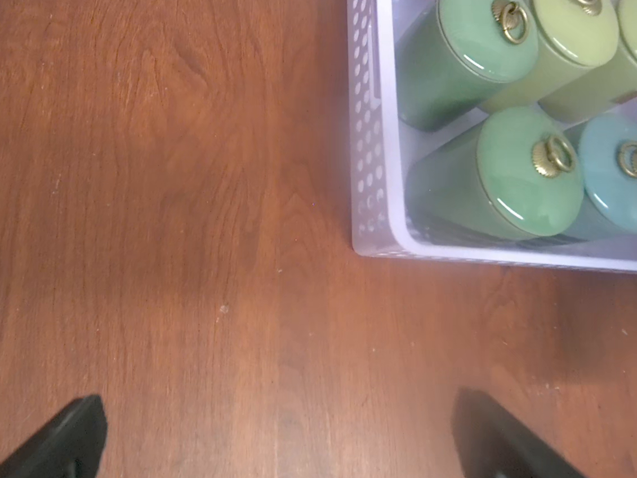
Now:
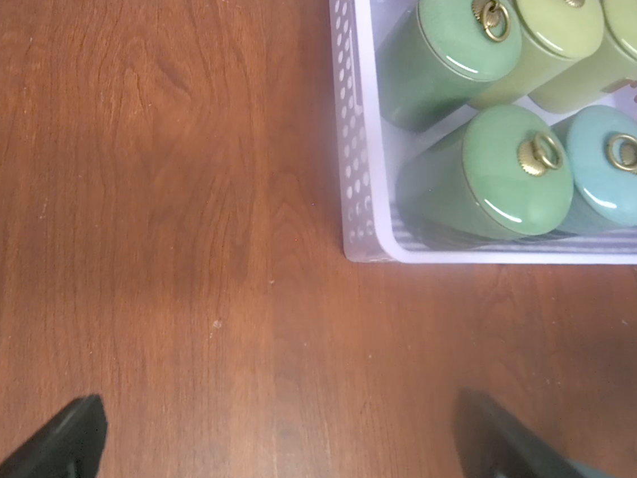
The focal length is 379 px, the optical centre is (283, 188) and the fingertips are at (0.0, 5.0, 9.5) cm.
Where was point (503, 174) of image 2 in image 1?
[516, 174]
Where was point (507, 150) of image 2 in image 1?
[521, 151]
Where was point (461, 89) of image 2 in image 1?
[476, 90]
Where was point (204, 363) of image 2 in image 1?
[210, 347]
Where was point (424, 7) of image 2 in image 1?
[444, 6]
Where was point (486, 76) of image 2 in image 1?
[502, 78]
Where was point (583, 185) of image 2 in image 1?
[593, 190]
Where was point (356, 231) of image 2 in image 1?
[366, 225]
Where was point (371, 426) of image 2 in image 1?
[372, 419]
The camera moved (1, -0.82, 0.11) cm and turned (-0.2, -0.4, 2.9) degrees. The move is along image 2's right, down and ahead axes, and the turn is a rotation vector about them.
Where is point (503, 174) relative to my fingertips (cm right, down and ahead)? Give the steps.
Match in image 1: (516, 174)
Lens distortion: small
Corrected for the turn = (516, 174) rotated by (0.2, 0.4, -2.9) degrees = (519, 161)
Shift in x = 519 - 503 = 16 px
Pixels from centre = 519 - 283 = 236 px
Depth = (focal length · move right - pixels from centre · move ahead) / shift = (379 · 1 - 236 · 0.11) / 16 = (379 - 25.96) / 16 = 353.04 / 16 = 22.1 cm
Right of the camera = (x - centre x) · depth / focal length = (503 - 283) · 22.1 / 379 = 12.8 cm
Down from the camera = (y - centre y) · depth / focal length = (174 - 188) · 22.1 / 379 = -0.8 cm
From the fingertips = (right, down, depth) - fingertips = (12.8, -0.8, 22.1) - (0.0, 5.0, 9.5) = (12.8, -5.8, 12.6) cm
Would closing now pinch that exact spot? no
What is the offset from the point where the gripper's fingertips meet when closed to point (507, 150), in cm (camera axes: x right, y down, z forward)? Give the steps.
Match in image 1: (521, 151)
Lens distortion: small
Corrected for the turn = (521, 151) rotated by (0.2, 0.4, -2.9) degrees = (523, 137)
Shift in x = 523 - 507 = 16 px
Pixels from centre = 523 - 283 = 240 px
Depth = (focal length · move right - pixels from centre · move ahead) / shift = (379 · 1 - 240 · 0.11) / 16 = (379 - 26.4) / 16 = 352.6 / 16 = 22.0 cm
Right of the camera = (x - centre x) · depth / focal length = (507 - 283) · 22.0 / 379 = 13.0 cm
Down from the camera = (y - centre y) · depth / focal length = (150 - 188) · 22.0 / 379 = -2.2 cm
From the fingertips = (right, down, depth) - fingertips = (13.0, -2.2, 22.0) - (0.0, 5.0, 9.5) = (13.0, -7.2, 12.5) cm
Would closing now pinch that exact spot? no
